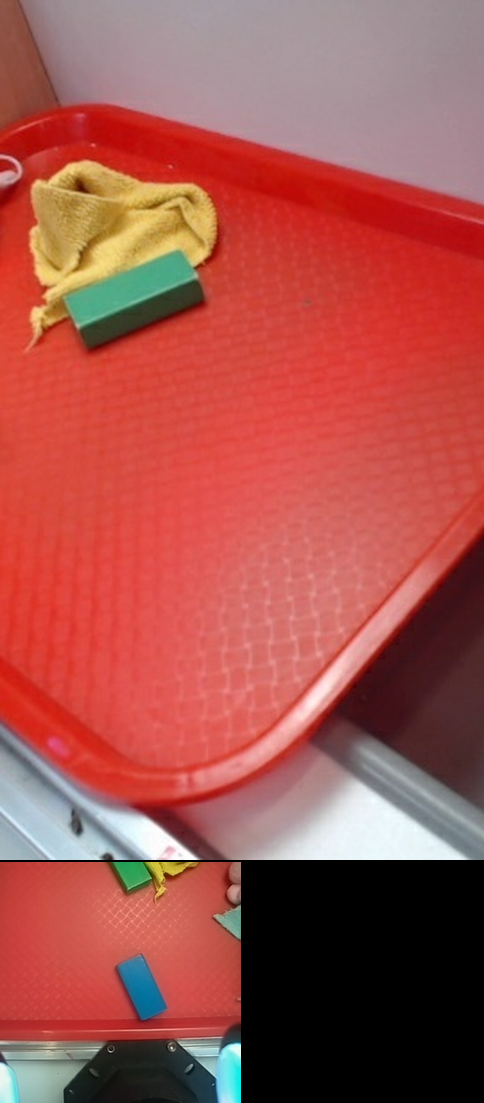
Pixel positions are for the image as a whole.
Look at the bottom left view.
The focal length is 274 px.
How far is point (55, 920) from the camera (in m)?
0.295
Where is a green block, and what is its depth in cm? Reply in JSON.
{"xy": [127, 863], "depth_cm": 29.1}
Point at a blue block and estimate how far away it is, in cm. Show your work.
Location: (141, 986)
Edge pixels: (128, 960), (155, 1016)
Size in pixels = √((155 − 128)² + (1016 − 960)²) = 62 px
Actual size ≈ 6.3 cm
Depth = focal length × actual size / size in pixels = 274 × 6.3 / 62 = 27.8 cm
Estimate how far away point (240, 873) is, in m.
0.278
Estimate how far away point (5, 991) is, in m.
0.288
